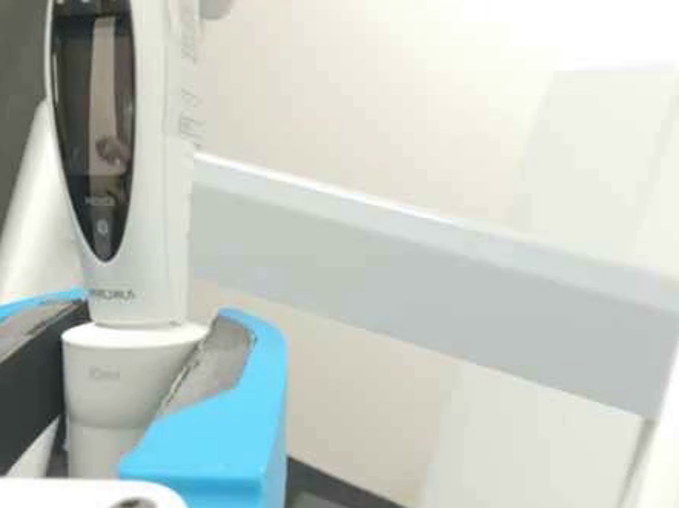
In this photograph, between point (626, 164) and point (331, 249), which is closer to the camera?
point (331, 249)

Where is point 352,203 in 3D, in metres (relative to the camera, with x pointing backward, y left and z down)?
(-0.269, -0.005, -0.020)

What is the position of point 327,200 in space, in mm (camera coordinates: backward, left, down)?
(-272, 5, -22)

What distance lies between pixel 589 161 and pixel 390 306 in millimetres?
201

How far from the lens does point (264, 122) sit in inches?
44.56

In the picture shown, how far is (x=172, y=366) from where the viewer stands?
0.12m

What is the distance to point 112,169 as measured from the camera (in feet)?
0.38

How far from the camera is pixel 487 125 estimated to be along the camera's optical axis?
100.9 cm

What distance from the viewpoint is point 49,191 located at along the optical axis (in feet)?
0.98

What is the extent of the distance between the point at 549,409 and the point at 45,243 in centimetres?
28.2

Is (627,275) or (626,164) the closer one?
(627,275)

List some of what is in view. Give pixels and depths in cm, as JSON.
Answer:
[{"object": "pipette", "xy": [157, 83], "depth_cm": 11.5}]

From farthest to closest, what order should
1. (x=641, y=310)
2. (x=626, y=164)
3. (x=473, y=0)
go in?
(x=473, y=0) → (x=626, y=164) → (x=641, y=310)

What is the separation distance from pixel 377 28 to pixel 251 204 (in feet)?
2.79

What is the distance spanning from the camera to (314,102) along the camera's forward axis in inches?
43.36

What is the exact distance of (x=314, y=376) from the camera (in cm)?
114.6

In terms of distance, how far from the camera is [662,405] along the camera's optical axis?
23.2cm

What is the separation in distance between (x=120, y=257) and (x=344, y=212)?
0.506ft
